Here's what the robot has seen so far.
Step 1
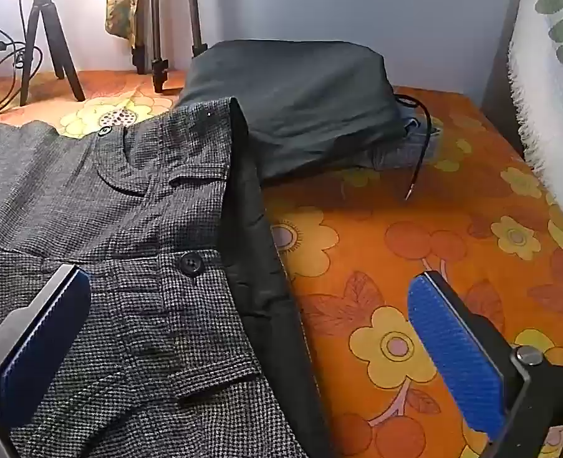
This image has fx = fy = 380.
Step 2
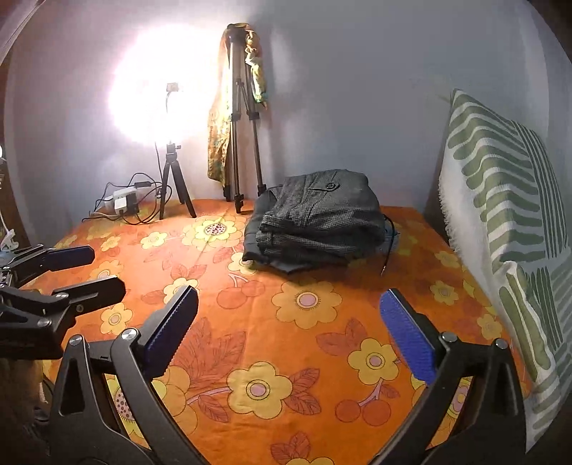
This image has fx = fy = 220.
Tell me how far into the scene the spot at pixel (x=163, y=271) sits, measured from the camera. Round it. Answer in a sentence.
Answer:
The z-distance from the camera to the spot at pixel (x=163, y=271) is 37 cm.
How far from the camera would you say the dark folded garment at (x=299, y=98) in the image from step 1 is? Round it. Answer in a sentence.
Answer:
The range from the camera to the dark folded garment at (x=299, y=98) in the image from step 1 is 38 cm.
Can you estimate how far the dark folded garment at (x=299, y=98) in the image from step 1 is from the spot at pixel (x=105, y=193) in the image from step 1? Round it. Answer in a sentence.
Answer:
The distance of the spot at pixel (x=105, y=193) in the image from step 1 from the dark folded garment at (x=299, y=98) in the image from step 1 is about 22 cm.
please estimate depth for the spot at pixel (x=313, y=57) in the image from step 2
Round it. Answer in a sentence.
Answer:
The spot at pixel (x=313, y=57) in the image from step 2 sits 44 cm from the camera.
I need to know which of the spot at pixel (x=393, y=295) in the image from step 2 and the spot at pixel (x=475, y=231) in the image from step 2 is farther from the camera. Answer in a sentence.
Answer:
Of the spot at pixel (x=393, y=295) in the image from step 2 and the spot at pixel (x=475, y=231) in the image from step 2, the more distant from the viewpoint is the spot at pixel (x=475, y=231) in the image from step 2.
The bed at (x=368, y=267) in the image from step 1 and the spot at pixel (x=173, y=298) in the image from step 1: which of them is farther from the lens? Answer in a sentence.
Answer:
When the bed at (x=368, y=267) in the image from step 1 and the spot at pixel (x=173, y=298) in the image from step 1 are compared by camera distance, the farther is the bed at (x=368, y=267) in the image from step 1.
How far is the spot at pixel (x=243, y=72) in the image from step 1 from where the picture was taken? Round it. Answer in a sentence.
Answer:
Looking through the camera, the spot at pixel (x=243, y=72) in the image from step 1 is about 44 cm away.
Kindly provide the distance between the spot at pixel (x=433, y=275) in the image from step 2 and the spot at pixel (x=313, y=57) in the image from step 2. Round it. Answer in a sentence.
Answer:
The spot at pixel (x=313, y=57) in the image from step 2 lies at a distance from the spot at pixel (x=433, y=275) in the image from step 2 of about 57 cm.
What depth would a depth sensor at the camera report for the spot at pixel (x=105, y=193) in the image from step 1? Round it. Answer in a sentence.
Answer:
Looking through the camera, the spot at pixel (x=105, y=193) in the image from step 1 is about 34 cm away.
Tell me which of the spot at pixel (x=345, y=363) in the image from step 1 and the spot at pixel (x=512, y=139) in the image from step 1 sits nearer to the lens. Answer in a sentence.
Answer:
Between the spot at pixel (x=345, y=363) in the image from step 1 and the spot at pixel (x=512, y=139) in the image from step 1, the lens is nearest to the spot at pixel (x=345, y=363) in the image from step 1.
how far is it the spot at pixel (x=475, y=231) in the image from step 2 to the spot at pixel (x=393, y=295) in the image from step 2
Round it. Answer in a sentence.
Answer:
Between the spot at pixel (x=475, y=231) in the image from step 2 and the spot at pixel (x=393, y=295) in the image from step 2, the distance is 49 cm.
